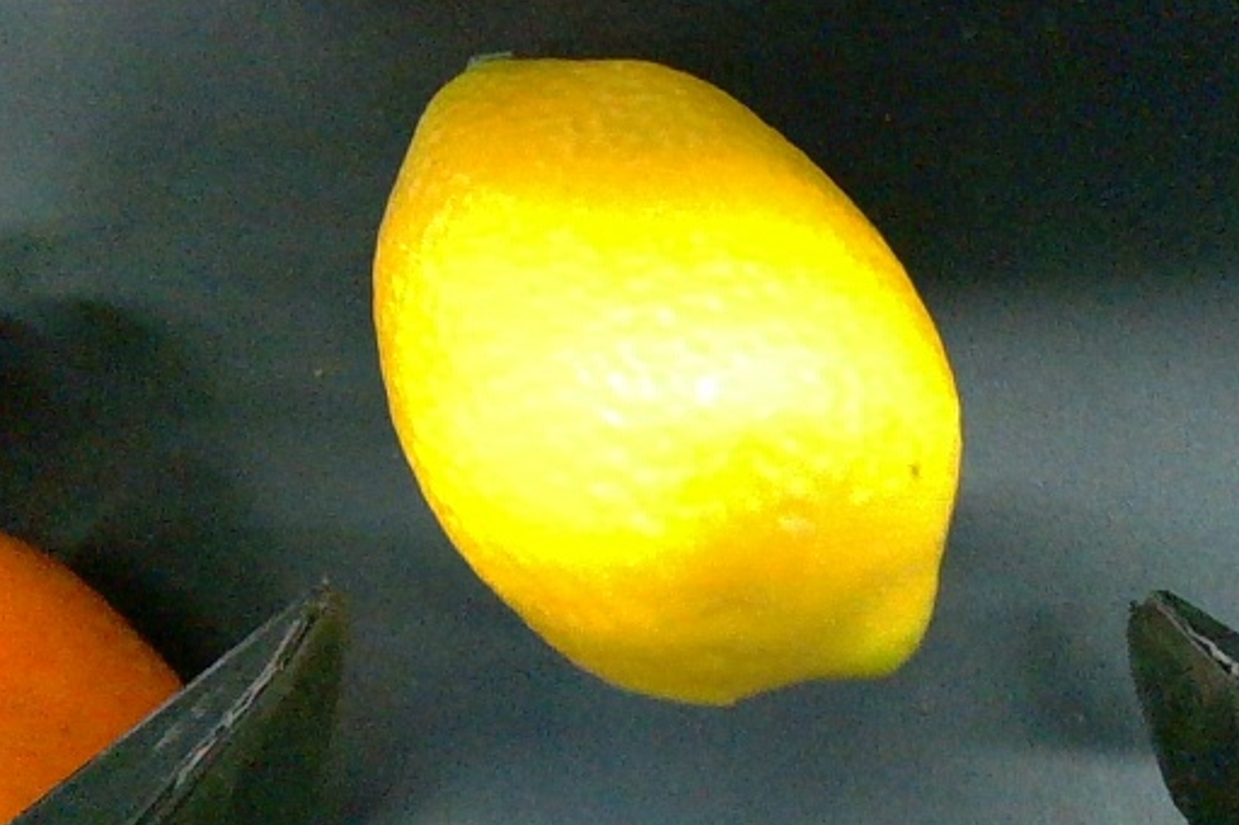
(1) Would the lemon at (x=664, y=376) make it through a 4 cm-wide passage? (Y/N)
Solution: N
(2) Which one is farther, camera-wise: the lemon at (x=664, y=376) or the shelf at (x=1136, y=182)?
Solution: the shelf
